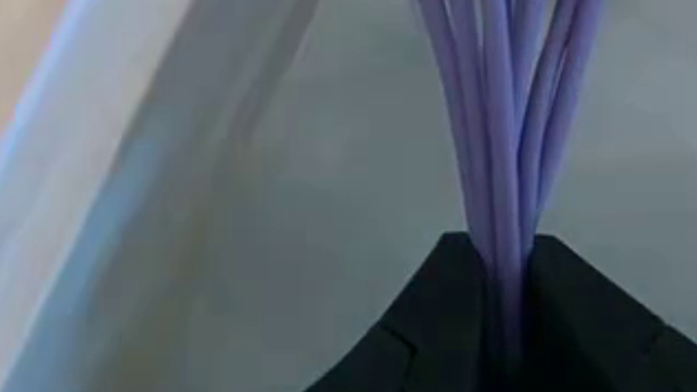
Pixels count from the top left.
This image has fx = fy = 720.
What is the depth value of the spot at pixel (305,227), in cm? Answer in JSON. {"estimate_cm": 15.9}
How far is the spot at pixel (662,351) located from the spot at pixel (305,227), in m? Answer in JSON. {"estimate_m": 0.100}
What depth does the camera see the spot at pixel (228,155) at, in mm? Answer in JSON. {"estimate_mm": 159}
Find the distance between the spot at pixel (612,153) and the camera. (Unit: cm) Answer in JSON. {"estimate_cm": 15.1}
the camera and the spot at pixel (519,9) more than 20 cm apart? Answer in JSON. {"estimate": false}
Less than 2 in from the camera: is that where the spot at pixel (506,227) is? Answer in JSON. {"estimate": false}
